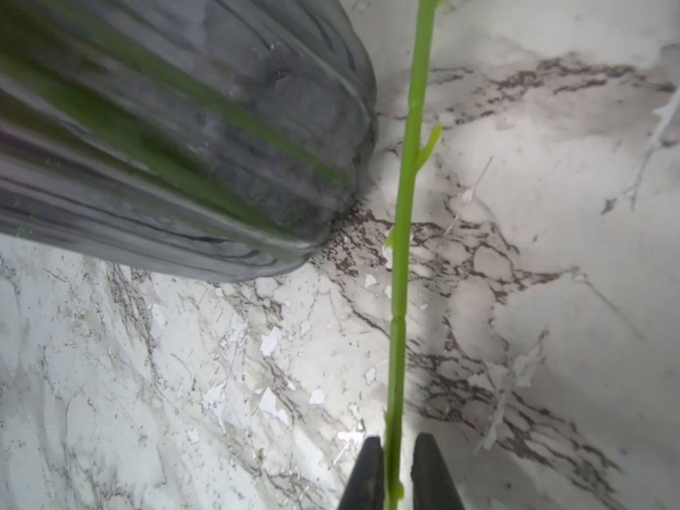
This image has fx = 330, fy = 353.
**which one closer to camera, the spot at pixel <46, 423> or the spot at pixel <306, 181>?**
The spot at pixel <306, 181>.

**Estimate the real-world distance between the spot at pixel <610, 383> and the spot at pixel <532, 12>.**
~10.4 centimetres.

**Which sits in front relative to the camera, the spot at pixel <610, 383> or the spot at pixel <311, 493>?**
The spot at pixel <610, 383>.

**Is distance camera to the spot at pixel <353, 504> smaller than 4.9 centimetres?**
No.

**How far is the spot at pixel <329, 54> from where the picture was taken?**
~8.8 centimetres.

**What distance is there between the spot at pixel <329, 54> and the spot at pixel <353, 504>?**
~9.9 centimetres.

